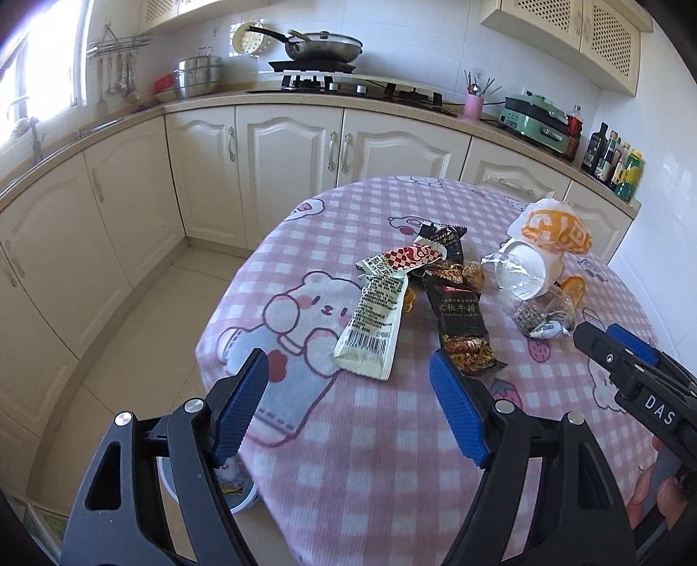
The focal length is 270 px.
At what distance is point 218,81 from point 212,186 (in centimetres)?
70.4

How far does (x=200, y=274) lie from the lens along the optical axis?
3.840 ft

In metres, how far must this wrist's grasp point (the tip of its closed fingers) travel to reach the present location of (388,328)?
0.05

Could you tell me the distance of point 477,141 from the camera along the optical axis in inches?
26.87

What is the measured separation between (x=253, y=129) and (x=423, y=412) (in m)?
1.00

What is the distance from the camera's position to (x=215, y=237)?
1.22 metres

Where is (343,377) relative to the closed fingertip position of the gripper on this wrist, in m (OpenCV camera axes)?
(-0.003, 0.020, 0.021)

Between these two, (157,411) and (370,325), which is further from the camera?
(157,411)

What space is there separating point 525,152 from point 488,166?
14.6 cm

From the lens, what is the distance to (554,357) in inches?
6.81

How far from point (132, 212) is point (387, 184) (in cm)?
107.9

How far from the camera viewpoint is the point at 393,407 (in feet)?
0.46

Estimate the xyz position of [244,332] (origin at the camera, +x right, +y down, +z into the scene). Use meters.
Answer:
(-0.068, 0.032, 0.164)

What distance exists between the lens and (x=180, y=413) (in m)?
0.07

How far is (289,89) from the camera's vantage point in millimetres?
845

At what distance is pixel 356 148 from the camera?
31.51 inches

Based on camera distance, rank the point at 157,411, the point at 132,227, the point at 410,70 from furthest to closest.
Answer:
the point at 410,70
the point at 132,227
the point at 157,411

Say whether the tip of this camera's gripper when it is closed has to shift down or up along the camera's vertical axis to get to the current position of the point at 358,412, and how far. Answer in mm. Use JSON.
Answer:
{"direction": "down", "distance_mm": 36}

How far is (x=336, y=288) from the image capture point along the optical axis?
20.6cm

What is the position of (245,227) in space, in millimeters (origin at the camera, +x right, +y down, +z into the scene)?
(-467, -253, 1134)

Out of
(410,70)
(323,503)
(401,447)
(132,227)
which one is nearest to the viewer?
(323,503)

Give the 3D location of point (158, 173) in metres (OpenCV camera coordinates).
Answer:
(-0.850, -0.492, 0.907)

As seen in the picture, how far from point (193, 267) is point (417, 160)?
112.7 cm

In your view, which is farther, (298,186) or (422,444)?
(298,186)

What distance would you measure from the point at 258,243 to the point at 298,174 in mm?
411

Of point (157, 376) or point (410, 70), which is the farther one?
point (410, 70)

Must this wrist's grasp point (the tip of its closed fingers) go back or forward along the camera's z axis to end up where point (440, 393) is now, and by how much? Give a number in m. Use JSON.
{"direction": "back", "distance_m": 0.026}
